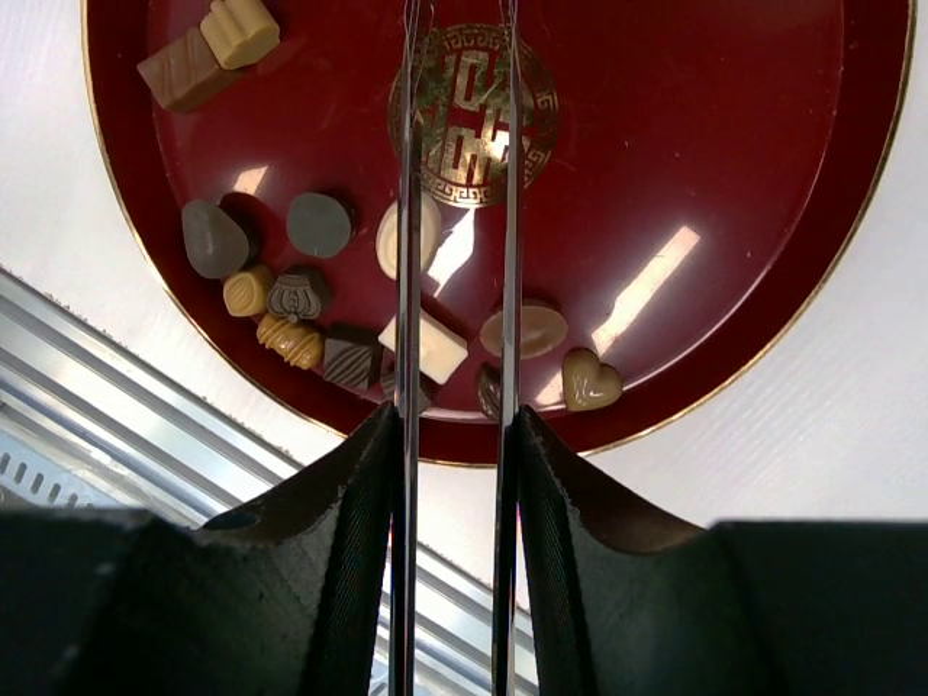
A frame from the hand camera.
Operator: Suppose a toy car drives from the red round lacquered plate @ [706, 137] straight to the photo's left side. Does it have to cross the middle of the photo?
Robot: Yes.
Operator: To put the red round lacquered plate @ [706, 137] dead centre, is aiming the camera a bit more to the right the correct fix?
Robot: Yes.
